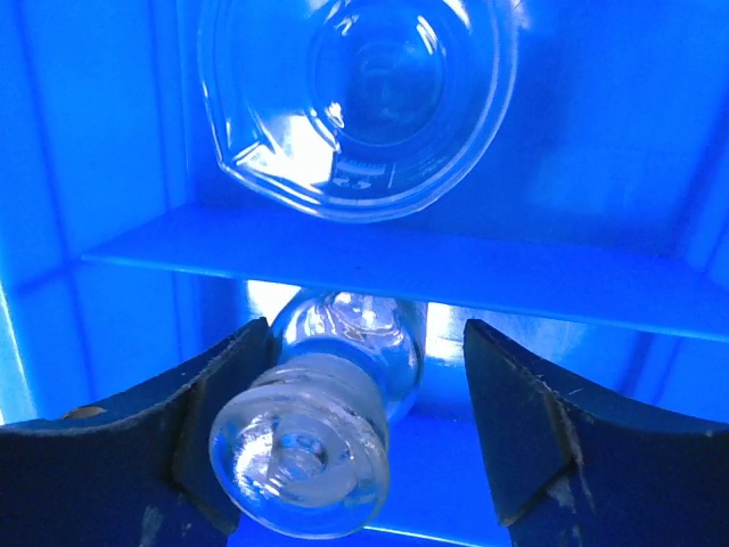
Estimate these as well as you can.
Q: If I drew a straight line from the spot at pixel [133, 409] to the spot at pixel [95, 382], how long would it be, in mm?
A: 66 millimetres
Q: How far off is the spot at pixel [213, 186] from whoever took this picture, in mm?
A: 164 millimetres
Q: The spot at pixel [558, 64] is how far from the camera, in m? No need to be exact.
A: 0.14 metres
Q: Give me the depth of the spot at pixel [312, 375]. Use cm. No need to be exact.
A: 10 centimetres
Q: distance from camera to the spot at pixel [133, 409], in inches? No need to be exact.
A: 3 inches
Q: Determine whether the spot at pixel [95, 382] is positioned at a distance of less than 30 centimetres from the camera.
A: Yep
